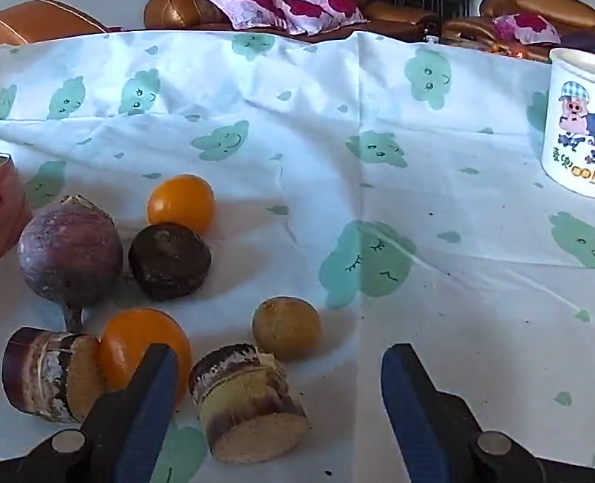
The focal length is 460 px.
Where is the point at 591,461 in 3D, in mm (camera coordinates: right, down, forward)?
(114, 84, 133)

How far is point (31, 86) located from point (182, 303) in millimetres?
396

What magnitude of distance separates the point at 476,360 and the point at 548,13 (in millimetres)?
3874

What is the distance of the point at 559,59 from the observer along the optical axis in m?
0.274

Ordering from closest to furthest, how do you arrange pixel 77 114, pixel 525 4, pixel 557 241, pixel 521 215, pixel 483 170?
pixel 557 241
pixel 521 215
pixel 483 170
pixel 77 114
pixel 525 4

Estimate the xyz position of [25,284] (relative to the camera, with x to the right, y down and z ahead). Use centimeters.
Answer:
(-14.5, 2.4, 21.1)

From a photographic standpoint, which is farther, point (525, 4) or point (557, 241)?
point (525, 4)

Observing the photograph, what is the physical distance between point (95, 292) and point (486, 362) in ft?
0.566

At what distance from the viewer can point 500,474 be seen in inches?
2.68

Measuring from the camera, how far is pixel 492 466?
70 mm

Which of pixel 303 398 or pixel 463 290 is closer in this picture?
pixel 303 398

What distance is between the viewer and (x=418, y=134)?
368 millimetres

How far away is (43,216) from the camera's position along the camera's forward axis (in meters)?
0.181

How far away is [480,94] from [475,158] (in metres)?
0.087

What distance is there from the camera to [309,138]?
0.332 meters

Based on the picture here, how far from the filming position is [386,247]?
229 millimetres

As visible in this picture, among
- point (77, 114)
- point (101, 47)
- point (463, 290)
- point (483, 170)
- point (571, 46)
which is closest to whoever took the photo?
point (463, 290)

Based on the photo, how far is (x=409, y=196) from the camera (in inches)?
11.18

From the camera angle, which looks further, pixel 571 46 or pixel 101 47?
pixel 571 46

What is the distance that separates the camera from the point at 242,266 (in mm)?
228

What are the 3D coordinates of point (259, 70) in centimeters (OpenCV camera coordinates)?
(-3.5, -16.2, 40.8)

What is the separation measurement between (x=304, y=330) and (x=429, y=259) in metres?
0.091

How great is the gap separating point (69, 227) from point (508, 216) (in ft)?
0.822
